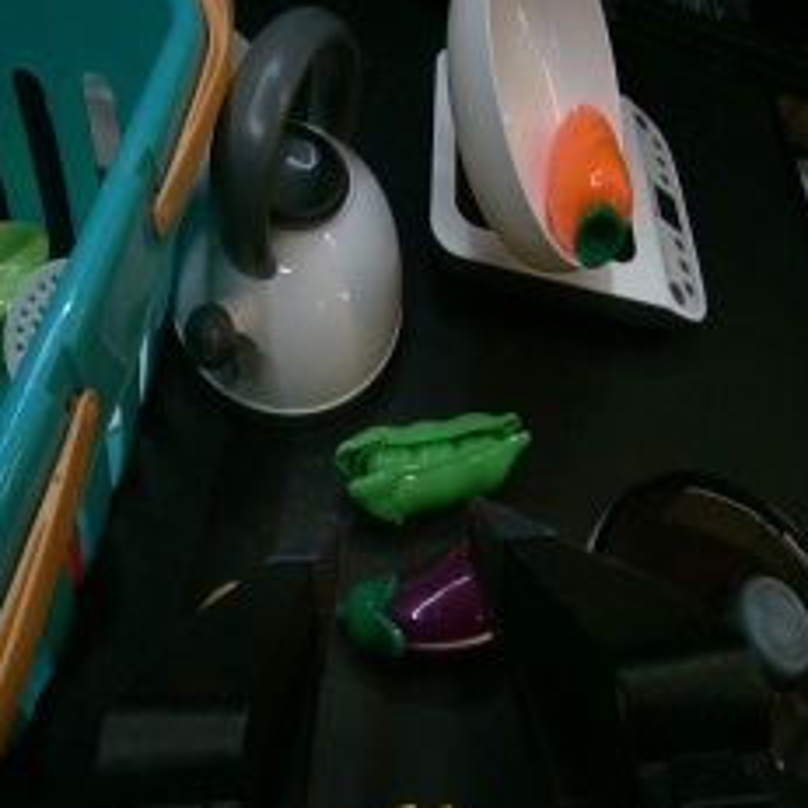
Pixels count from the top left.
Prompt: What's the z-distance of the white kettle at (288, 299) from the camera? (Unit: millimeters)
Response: about 247 millimeters

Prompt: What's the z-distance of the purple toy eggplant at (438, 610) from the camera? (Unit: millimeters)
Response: about 225 millimeters

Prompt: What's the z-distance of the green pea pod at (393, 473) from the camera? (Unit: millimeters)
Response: about 253 millimeters

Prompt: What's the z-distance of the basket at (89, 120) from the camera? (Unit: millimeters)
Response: about 232 millimeters

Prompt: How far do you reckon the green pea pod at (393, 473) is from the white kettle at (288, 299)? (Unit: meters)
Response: about 0.076 meters

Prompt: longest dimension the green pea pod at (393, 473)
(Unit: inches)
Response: about 3.5 inches

